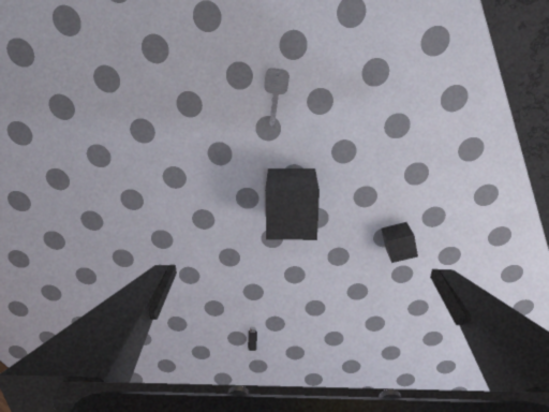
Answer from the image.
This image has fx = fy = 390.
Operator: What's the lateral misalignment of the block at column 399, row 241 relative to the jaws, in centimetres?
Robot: 12 centimetres to the right
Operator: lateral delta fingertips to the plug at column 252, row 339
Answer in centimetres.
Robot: 5 centimetres to the left
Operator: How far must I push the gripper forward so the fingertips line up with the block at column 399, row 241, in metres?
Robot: 0.24 metres
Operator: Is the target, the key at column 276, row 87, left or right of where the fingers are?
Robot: Left
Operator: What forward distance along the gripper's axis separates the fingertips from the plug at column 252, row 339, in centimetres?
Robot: 26 centimetres
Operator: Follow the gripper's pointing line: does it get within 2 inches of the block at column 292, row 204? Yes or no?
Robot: No
